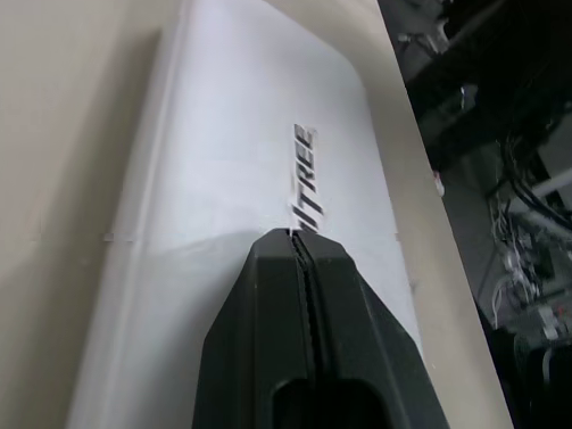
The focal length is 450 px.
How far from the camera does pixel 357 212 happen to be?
0.444ft

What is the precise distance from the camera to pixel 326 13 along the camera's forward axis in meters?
0.268

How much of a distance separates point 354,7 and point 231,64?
20.2cm

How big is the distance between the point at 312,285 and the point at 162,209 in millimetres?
37

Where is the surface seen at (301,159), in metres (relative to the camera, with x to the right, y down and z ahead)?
(0.004, -0.016, 0.130)

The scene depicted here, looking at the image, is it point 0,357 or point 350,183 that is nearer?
point 0,357

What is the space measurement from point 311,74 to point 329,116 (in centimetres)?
1.9

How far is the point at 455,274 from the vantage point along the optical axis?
21.5 centimetres

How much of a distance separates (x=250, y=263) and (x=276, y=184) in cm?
4.3

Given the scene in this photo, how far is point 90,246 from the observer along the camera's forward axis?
10.2 centimetres

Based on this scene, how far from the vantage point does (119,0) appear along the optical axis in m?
0.151

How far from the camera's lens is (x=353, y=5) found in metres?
0.299

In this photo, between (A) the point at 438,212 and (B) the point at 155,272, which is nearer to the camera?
(B) the point at 155,272

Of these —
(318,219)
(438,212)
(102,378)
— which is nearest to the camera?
(102,378)

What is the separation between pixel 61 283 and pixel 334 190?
3.04 inches

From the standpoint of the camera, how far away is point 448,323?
7.57 inches

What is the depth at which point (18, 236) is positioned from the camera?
0.305ft

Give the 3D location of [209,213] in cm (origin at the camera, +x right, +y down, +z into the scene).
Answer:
(-1.7, 0.0, 9.7)

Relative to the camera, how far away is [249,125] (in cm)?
12.1

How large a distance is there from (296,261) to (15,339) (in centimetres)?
5.8

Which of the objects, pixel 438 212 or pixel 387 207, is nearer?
pixel 387 207

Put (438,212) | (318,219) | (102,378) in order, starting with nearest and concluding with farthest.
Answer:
1. (102,378)
2. (318,219)
3. (438,212)

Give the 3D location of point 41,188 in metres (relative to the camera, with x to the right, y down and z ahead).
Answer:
(-0.057, -0.006, 0.101)
